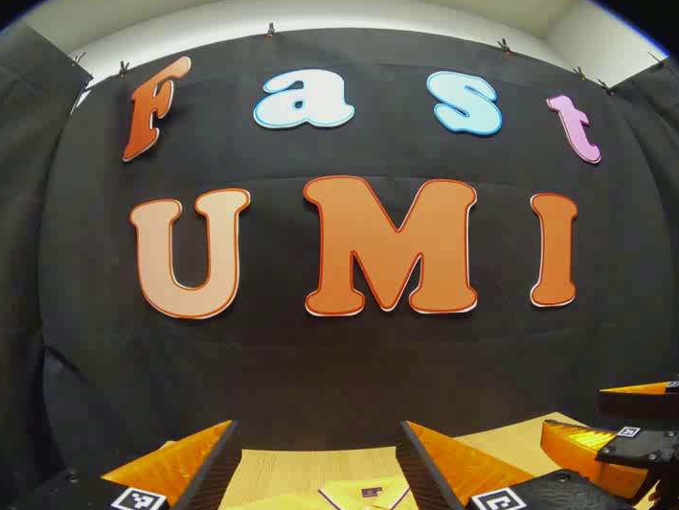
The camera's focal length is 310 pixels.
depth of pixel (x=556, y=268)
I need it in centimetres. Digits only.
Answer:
61.1
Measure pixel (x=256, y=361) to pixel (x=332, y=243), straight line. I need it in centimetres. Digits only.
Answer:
32.7
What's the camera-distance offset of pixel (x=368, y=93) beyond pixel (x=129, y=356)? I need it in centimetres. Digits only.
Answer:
9.9
